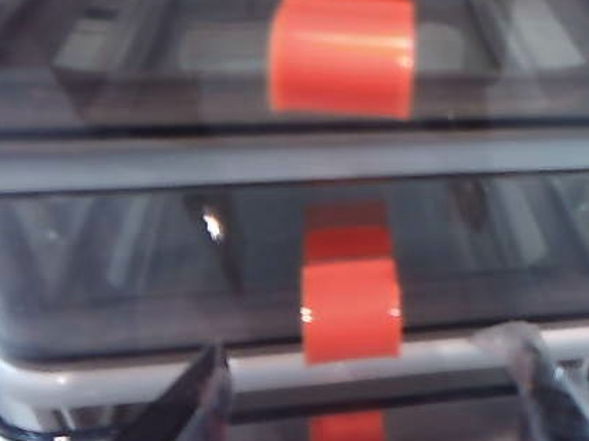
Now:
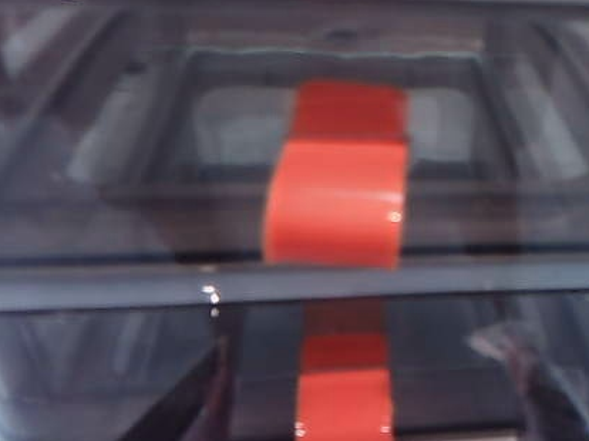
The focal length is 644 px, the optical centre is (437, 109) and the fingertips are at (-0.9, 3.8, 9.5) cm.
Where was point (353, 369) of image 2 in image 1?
[357, 260]
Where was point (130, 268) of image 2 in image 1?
[129, 144]
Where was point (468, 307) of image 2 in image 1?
[468, 200]
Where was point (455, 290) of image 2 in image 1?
[458, 171]
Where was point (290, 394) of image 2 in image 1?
[294, 289]
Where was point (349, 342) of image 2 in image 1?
[350, 230]
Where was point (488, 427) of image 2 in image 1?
[487, 324]
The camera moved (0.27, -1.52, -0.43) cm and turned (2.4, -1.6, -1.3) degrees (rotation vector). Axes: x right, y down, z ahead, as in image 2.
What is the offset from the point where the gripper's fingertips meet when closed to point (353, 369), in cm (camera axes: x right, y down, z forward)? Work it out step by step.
In image 1: (357, 260)
Lens distortion: small
Corrected for the turn = (357, 260) rotated by (-2.4, 1.6, 1.3) degrees = (371, 287)
Parallax in y = 287 - 369 = -82 px
Pixels from centre = 287 - 109 = 178 px
Depth = (focal length * move down - pixels from centre * move ahead) / parallax = (644 * (-1.52) - 178 * (-0.43)) / (-82) = (-978.88 - (-76.54)) / (-82) = -902.34 / (-82) = 11.0 cm
Right of the camera = (x - centre x) * depth / focal length = (353 - 437) * 11.0 / 644 = -1.4 cm
Down from the camera = (y - centre y) * depth / focal length = (369 - 109) * 11.0 / 644 = 4.4 cm
Offset = (right, down, depth) - fingertips = (-1.4, 4.4, 11.0) - (-0.9, 3.8, 9.5) = (-0.5, 0.6, 1.5) cm
Would closing now pinch that exact spot? maybe
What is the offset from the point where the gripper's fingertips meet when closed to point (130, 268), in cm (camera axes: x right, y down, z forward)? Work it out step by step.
In image 1: (129, 144)
Lens distortion: small
Corrected for the turn = (129, 144) rotated by (-2.4, 1.6, 1.3) degrees = (149, 164)
Parallax in y = 164 - 268 = -104 px
Pixels from centre = 164 - 109 = 55 px
Depth = (focal length * move down - pixels from centre * move ahead) / parallax = (644 * (-1.52) - 55 * (-0.43)) / (-104) = (-978.88 - (-23.65)) / (-104) = -955.23 / (-104) = 9.2 cm
Right of the camera = (x - centre x) * depth / focal length = (130 - 437) * 9.2 / 644 = -4.4 cm
Down from the camera = (y - centre y) * depth / focal length = (268 - 109) * 9.2 / 644 = 2.3 cm
Offset = (right, down, depth) - fingertips = (-4.4, 2.3, 9.2) - (-0.9, 3.8, 9.5) = (-3.5, -1.5, -0.3) cm
Would closing now pinch that exact spot? maybe
